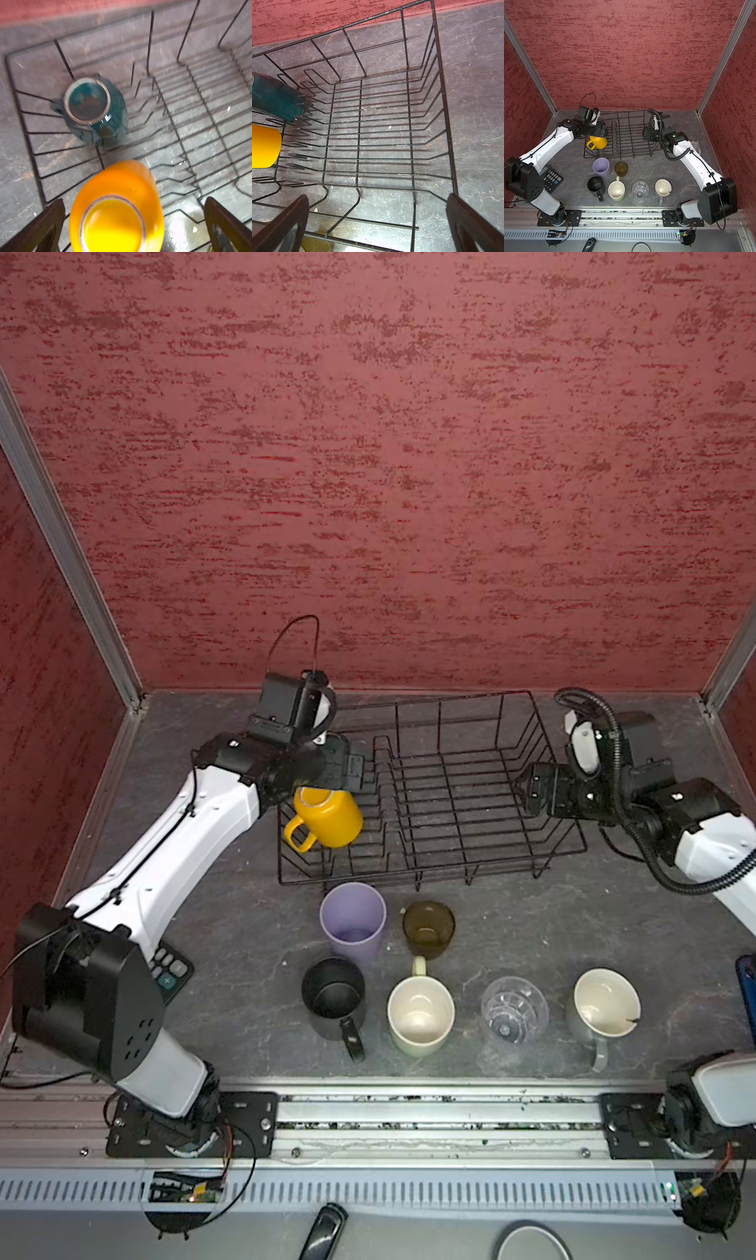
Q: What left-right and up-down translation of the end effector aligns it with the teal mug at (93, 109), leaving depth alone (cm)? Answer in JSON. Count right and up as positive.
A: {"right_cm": -4, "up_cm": 4}
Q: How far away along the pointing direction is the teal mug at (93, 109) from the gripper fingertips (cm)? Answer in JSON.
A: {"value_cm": 7}
